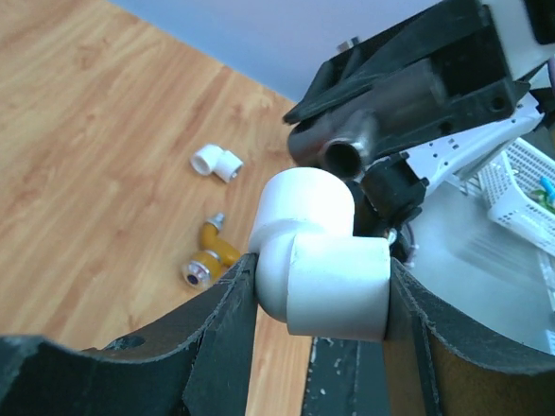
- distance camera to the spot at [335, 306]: 11.9 cm
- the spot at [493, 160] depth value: 86.7 cm
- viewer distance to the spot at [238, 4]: 74.2 cm
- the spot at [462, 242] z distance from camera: 75.5 cm
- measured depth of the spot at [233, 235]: 55.1 cm
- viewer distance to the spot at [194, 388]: 6.8 cm
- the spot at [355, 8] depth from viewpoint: 69.9 cm
